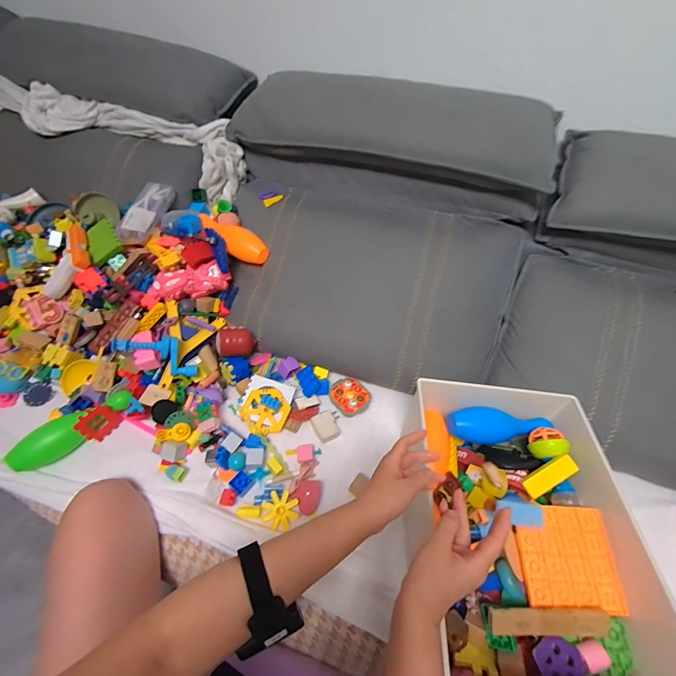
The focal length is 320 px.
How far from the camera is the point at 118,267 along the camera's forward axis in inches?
27.62

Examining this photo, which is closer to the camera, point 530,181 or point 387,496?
point 387,496

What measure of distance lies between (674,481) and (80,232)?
1278mm

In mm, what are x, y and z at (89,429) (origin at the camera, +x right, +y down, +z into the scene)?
(-470, 173, 609)

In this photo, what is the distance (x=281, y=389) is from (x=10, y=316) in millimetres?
597

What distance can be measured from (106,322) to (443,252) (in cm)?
72.3

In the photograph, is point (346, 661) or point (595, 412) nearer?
point (346, 661)

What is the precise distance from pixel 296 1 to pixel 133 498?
196.2 cm

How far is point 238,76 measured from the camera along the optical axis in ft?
2.693

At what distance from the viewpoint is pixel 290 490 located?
1.858 ft

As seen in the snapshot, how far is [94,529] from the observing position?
481mm

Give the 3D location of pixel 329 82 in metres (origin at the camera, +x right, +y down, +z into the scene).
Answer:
(-0.016, -0.510, 0.642)

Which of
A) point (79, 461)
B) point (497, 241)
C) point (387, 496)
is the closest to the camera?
point (387, 496)

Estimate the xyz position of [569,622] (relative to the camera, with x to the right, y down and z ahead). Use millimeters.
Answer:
(292, 360, 406)

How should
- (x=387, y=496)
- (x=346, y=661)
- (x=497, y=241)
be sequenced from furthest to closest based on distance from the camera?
1. (x=497, y=241)
2. (x=346, y=661)
3. (x=387, y=496)

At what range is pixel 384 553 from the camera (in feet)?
1.700

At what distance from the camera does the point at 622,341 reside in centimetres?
62.5

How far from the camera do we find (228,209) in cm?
78.6

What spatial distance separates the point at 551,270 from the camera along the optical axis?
722 millimetres

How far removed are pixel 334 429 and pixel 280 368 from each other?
18.8 centimetres

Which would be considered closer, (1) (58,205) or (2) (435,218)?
(2) (435,218)

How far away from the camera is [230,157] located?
2.554 ft

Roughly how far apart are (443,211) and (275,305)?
1.445 feet
